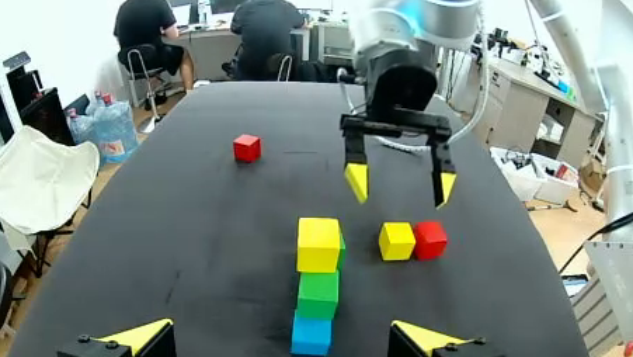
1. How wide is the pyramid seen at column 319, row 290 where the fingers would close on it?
0.031 m
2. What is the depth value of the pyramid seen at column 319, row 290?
0.215 m
